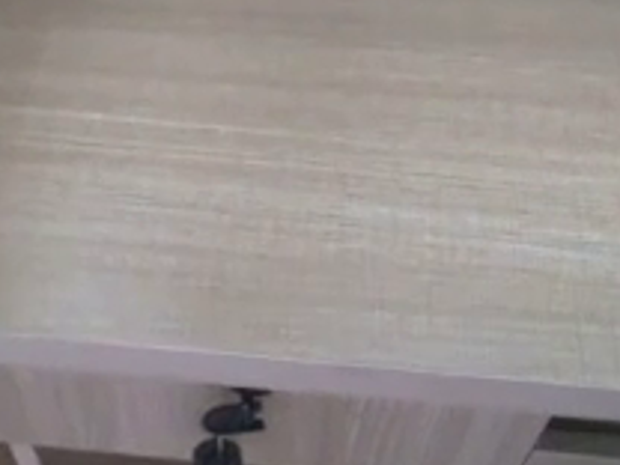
How far does pixel column 76, row 90 lie from the point of view of this shot? [cm] Round it.
Answer:
50 centimeters
How far away from the viewer does pixel column 579, row 43 sit? [cm] Round it.
Answer:
55 centimeters
Which lies at the greater depth: pixel column 28, row 421 or pixel column 210, row 374?
Answer:
pixel column 28, row 421
how far between pixel column 579, row 43 and pixel column 380, row 454
[cm] Round it.
Answer:
25 centimeters
So how far is pixel column 210, row 374 from pixel column 368, row 78? [cm] Round it.
Answer:
19 centimeters
